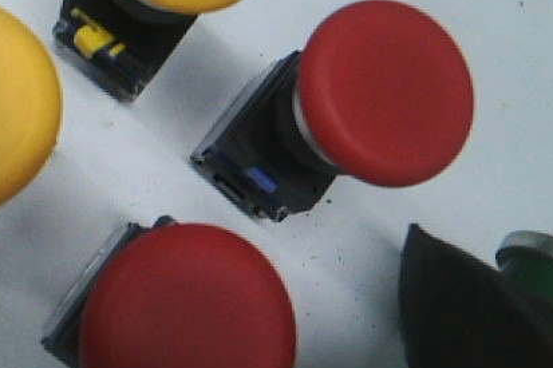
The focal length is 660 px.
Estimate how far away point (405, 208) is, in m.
0.21
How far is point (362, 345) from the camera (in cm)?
20.0
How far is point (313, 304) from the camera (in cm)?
19.9
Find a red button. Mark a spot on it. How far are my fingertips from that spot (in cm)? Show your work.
Where the fingertips would meet: pixel (182, 323), depth ≈ 11.6 cm
Red button: pixel (188, 343), depth ≈ 11.2 cm
Ahead = object depth - fingertip depth = 11.2 - 11.6 = -0.4 cm
Right of the fingertips ≈ 0.1 cm
Down from the fingertips ≈ 0.2 cm
Distance = √(ahead² + right² + down²) = √((-0.4)² + 0.1² + 0.2²) = 0.5 cm
